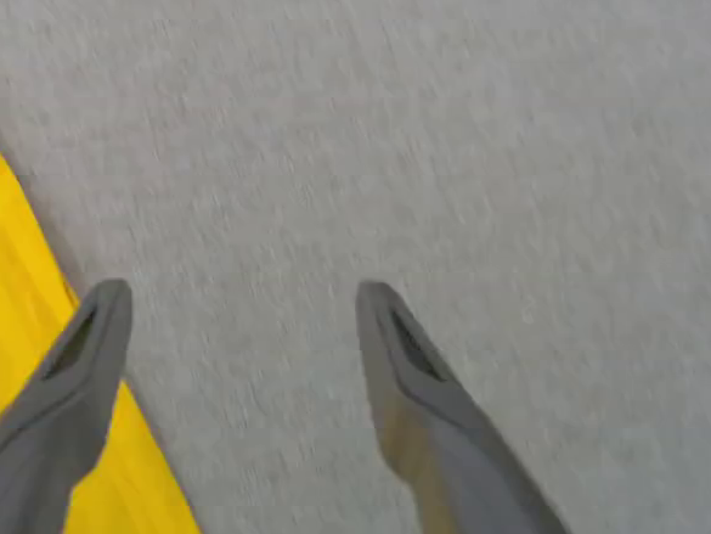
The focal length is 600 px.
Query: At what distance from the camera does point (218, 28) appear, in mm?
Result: 207 millimeters or so.
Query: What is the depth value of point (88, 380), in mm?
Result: Its depth is about 82 millimeters.
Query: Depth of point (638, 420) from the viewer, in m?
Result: The depth is 0.190 meters.
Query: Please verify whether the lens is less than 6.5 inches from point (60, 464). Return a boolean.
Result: true
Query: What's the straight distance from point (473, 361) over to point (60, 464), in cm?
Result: My estimate is 13.2 centimeters.
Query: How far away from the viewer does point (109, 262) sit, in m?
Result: It's roughly 0.180 meters from the lens.
